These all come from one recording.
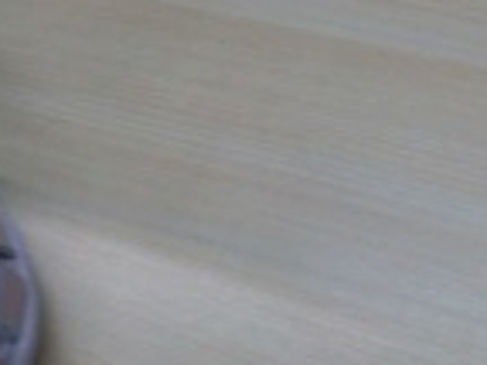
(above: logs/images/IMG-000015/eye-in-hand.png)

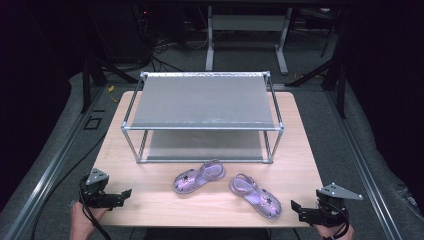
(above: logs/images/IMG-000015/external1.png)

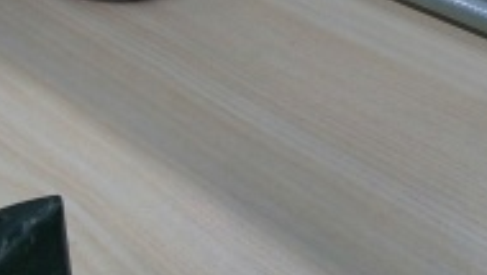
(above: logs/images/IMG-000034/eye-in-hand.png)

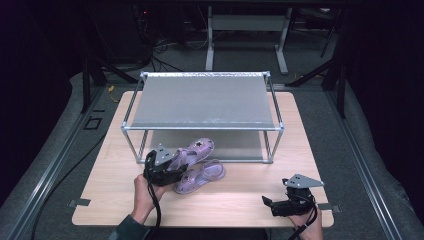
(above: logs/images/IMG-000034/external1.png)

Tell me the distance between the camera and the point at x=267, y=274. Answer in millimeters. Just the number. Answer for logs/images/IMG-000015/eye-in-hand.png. 176
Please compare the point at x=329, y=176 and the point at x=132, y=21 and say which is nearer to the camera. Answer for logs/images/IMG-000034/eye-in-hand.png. point at x=329, y=176
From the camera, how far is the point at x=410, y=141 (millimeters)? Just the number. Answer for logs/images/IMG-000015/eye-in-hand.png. 197
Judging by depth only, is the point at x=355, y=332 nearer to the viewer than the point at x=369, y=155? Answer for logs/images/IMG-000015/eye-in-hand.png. yes
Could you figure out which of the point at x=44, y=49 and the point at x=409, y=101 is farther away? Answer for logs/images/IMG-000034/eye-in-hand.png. point at x=44, y=49
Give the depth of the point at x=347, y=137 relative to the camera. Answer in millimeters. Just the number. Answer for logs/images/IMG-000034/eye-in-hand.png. 182
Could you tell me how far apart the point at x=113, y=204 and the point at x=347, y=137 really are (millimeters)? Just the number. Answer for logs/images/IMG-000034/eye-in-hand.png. 78
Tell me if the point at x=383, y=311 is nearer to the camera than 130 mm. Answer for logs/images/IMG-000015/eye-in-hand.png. no
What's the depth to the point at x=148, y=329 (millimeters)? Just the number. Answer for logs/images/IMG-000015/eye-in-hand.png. 169
